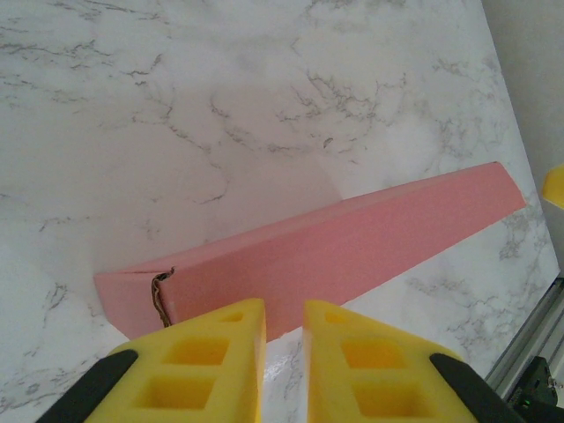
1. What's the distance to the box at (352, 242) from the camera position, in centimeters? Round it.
12 cm
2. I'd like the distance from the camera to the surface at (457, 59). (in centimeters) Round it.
46 cm
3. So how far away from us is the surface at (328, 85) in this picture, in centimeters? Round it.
31 cm
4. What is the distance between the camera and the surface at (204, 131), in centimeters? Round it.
24 cm
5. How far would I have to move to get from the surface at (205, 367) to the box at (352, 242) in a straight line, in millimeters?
73 mm
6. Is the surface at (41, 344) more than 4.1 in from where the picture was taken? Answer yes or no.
Yes
